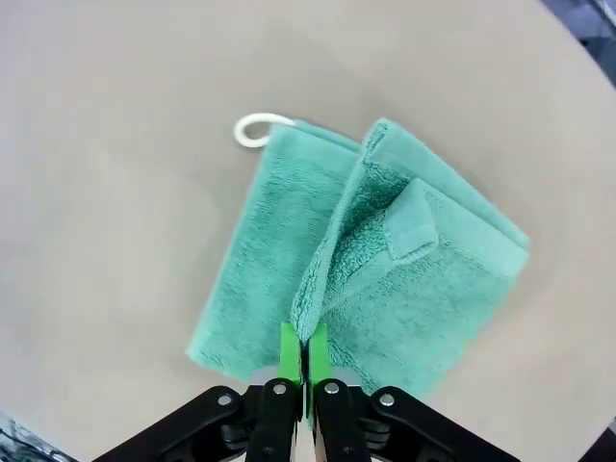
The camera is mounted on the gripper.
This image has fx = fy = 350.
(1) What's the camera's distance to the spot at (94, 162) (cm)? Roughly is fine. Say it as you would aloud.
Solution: Nineteen centimetres
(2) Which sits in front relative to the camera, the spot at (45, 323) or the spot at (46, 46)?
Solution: The spot at (46, 46)
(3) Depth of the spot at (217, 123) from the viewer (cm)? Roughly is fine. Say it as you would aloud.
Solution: Nineteen centimetres
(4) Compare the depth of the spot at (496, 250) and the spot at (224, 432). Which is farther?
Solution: The spot at (496, 250)
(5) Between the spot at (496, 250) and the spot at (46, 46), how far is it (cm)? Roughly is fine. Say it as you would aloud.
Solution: Thirty-three centimetres
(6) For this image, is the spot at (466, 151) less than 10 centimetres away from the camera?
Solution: No
